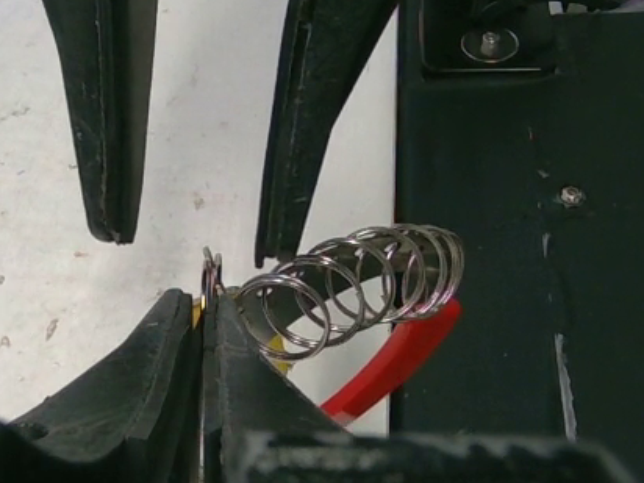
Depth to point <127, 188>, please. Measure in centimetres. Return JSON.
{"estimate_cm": 12.9}
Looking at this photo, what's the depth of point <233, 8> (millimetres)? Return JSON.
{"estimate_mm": 434}
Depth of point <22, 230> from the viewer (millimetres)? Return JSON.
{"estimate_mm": 341}
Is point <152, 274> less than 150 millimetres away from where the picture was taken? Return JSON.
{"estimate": false}
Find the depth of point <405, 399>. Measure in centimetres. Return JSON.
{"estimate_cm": 28.2}
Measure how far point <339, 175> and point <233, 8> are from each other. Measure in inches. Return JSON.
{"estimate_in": 6.3}
